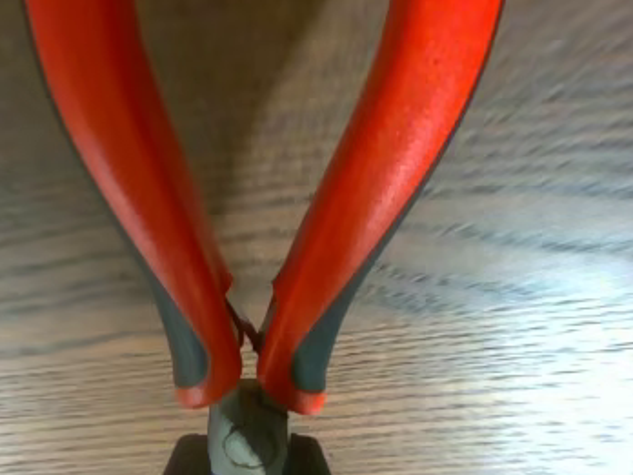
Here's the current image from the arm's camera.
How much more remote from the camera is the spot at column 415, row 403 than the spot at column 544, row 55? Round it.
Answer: 3 centimeters
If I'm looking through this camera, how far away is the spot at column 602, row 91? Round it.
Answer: 10 centimeters
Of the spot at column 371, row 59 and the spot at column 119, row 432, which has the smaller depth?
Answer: The spot at column 371, row 59
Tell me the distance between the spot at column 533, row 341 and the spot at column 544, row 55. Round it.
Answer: 5 centimeters
